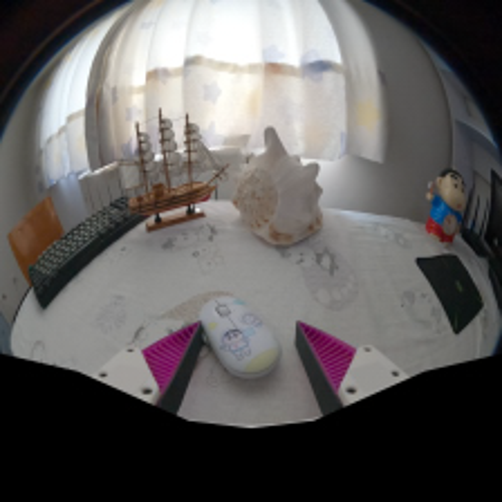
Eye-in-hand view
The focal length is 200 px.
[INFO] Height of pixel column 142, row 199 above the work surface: 0.074 metres
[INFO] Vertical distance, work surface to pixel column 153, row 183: 0.098 metres
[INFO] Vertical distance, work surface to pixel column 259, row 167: 0.113 metres
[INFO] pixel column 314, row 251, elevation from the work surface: 0.000 metres
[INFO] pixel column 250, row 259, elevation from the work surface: 0.000 metres
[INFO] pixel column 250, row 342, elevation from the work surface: 0.028 metres
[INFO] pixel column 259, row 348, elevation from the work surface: 0.027 metres
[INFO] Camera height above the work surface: 0.193 metres
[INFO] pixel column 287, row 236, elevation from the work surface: 0.016 metres
